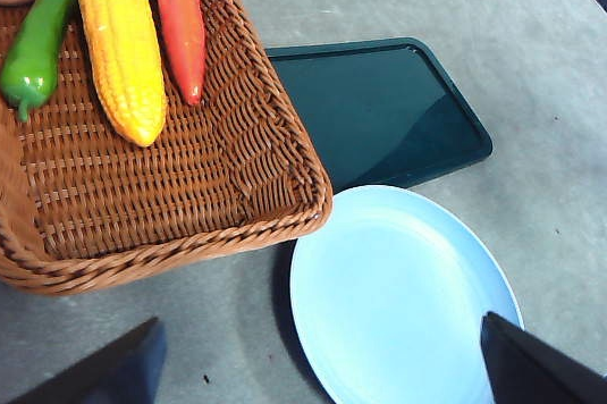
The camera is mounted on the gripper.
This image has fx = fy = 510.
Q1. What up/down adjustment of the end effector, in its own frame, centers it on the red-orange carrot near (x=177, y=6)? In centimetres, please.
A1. 7.5 centimetres up

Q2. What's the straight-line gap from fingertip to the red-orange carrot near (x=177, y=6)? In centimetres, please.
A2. approximately 32.9 centimetres

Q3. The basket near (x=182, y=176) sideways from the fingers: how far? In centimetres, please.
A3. 10.0 centimetres left

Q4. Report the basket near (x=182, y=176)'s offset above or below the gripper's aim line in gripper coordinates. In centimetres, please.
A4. 3.6 centimetres down

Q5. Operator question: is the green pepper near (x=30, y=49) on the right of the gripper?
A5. no

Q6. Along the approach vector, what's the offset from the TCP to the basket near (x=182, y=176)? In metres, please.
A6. approximately 0.236 metres

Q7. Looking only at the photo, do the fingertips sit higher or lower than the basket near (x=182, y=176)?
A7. lower

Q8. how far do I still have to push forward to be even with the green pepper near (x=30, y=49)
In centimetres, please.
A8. approximately 22.6 centimetres

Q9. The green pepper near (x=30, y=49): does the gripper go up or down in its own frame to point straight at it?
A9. up

